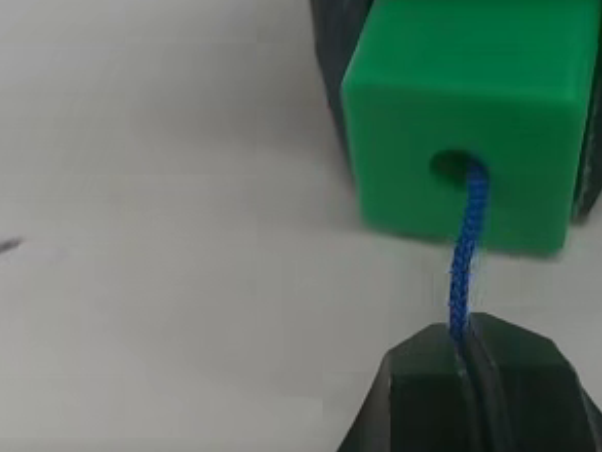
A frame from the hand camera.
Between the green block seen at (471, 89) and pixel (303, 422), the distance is 4.8 centimeters.
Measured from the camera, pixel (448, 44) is 10.4 centimeters away.
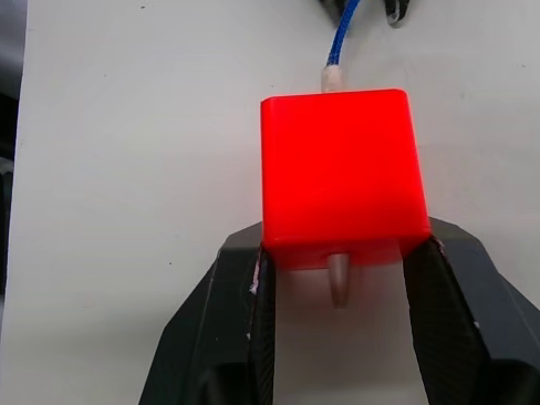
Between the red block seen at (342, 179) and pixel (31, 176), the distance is 7.8 centimeters.
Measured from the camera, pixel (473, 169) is 10.0 centimeters away.
